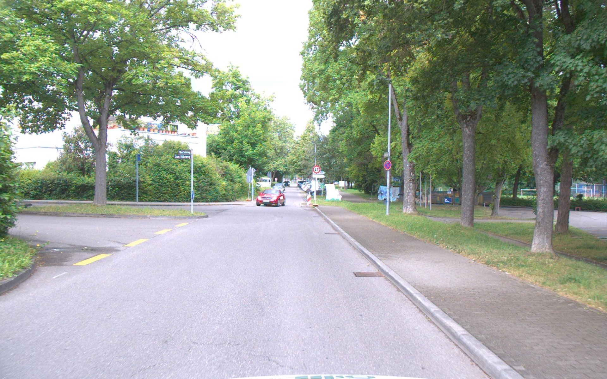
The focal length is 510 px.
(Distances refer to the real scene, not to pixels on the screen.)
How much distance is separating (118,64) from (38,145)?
30.8m

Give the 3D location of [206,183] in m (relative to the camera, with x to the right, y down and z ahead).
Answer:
(-7.70, -0.19, 38.59)

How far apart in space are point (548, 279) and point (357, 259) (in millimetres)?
4332

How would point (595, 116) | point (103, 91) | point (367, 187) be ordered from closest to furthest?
point (595, 116) < point (103, 91) < point (367, 187)

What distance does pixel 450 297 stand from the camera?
6856mm

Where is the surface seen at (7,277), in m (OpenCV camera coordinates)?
(-4.35, 1.26, 7.37)

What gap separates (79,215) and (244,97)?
45.1m

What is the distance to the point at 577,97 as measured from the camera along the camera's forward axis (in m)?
10.5

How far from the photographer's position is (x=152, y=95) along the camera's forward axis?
2545 cm

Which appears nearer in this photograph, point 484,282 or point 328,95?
point 484,282

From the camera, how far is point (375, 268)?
9961 mm

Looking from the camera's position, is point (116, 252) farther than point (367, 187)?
No

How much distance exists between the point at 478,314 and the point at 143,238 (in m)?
10.7

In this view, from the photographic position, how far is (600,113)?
9.64 metres

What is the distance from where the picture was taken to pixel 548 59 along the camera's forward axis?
10.7m

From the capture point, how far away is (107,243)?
13165 millimetres

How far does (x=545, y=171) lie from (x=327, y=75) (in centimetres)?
1558

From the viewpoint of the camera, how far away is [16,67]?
58.0 ft

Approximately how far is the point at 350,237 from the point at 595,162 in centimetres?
746

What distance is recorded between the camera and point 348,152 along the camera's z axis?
54.3m

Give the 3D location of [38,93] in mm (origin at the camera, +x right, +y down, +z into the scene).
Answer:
(-11783, -3878, 22296)

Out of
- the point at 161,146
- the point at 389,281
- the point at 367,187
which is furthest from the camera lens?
the point at 367,187

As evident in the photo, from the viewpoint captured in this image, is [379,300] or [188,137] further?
[188,137]
